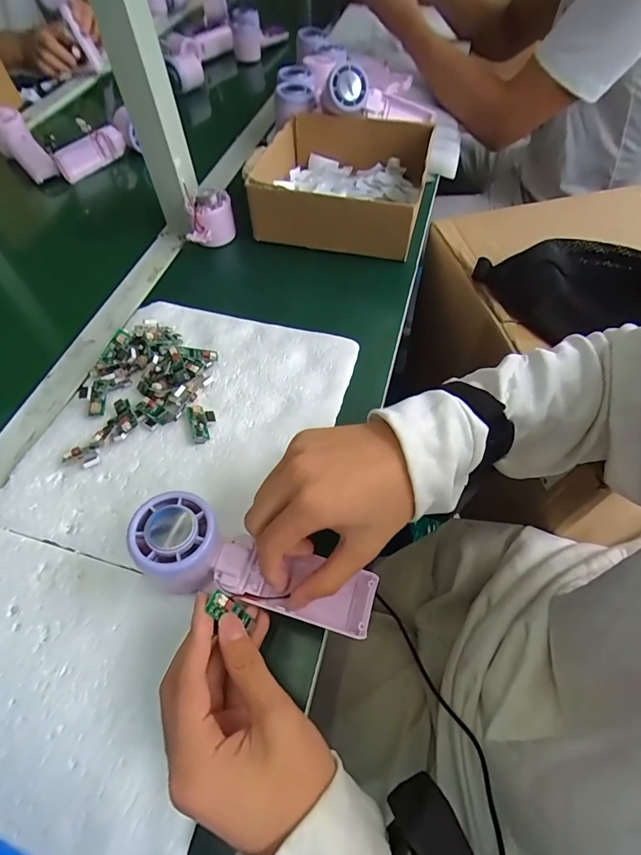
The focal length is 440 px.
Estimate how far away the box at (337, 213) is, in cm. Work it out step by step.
Edge pixels: (245, 178), (420, 202)
Actual size ≈ 23.4 cm
Apparent size = √((420 - 245)² + (202 - 178)²) = 177 px
Distance = focal length · actual size / apparent size = 440 · 23.4 / 177 = 58.2 cm
